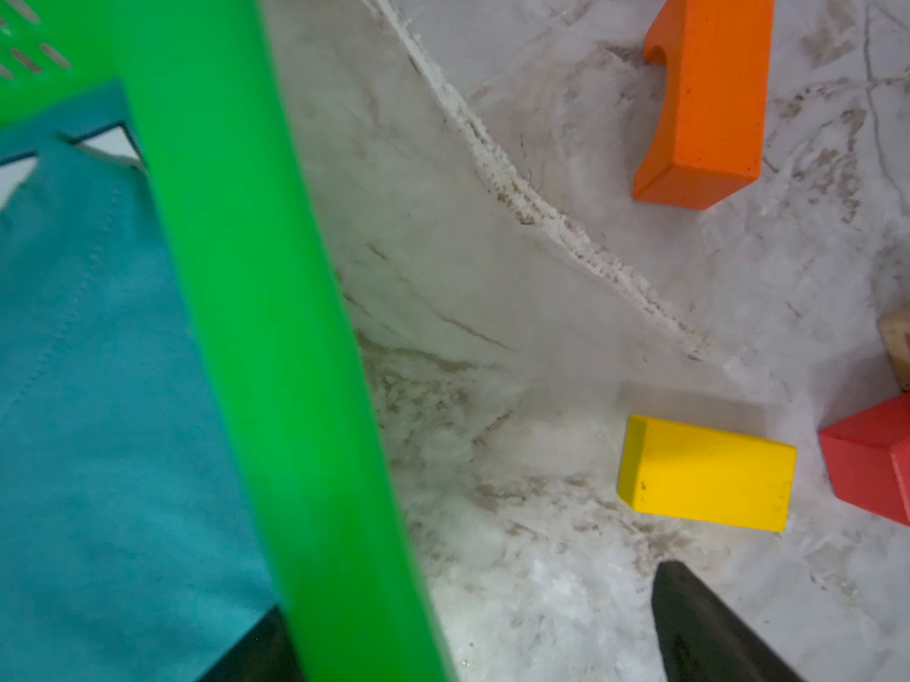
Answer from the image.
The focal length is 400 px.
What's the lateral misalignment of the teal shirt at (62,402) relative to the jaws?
Close to 12.7 cm left.
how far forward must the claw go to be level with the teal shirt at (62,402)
Roughly 3.3 cm.
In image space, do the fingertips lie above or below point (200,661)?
The fingertips appear above point (200,661) in the image.
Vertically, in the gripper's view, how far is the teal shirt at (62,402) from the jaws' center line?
2.5 cm up in the wrist view.
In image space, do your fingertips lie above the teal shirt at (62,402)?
No.
